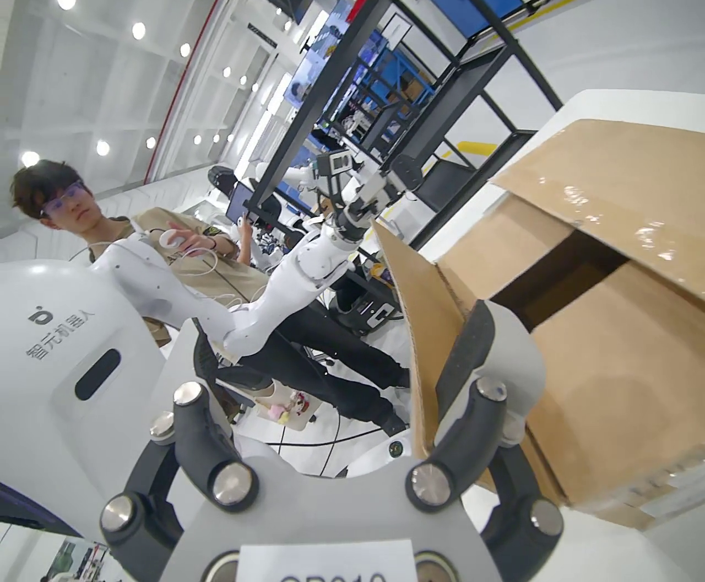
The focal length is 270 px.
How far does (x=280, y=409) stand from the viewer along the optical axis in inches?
49.68

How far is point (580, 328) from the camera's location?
0.182 m

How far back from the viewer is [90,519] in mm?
255

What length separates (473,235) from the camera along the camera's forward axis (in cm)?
34.0

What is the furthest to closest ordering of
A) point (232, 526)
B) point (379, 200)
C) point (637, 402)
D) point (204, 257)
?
point (204, 257) → point (379, 200) → point (637, 402) → point (232, 526)

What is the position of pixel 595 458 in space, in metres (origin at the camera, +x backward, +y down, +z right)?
(-0.140, 0.096, 0.140)

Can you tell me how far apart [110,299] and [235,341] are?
31.7 centimetres

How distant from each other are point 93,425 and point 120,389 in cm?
4.9

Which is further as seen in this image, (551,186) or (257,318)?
(257,318)

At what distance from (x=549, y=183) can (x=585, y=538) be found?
340 mm

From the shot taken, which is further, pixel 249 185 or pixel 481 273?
pixel 249 185

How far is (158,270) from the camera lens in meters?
0.491

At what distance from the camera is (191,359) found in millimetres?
89

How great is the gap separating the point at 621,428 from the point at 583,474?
3.4 centimetres

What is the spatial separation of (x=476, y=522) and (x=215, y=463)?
394mm

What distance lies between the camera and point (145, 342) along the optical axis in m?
0.357

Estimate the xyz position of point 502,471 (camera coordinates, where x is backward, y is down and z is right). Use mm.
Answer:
(-74, 52, 44)

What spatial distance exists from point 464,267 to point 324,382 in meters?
0.820

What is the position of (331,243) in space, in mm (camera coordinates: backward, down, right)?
(-508, -83, -33)

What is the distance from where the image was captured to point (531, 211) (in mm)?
279

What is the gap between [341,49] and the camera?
63.6 centimetres

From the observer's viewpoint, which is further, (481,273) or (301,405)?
(301,405)

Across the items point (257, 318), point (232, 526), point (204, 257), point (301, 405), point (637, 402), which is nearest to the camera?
point (232, 526)
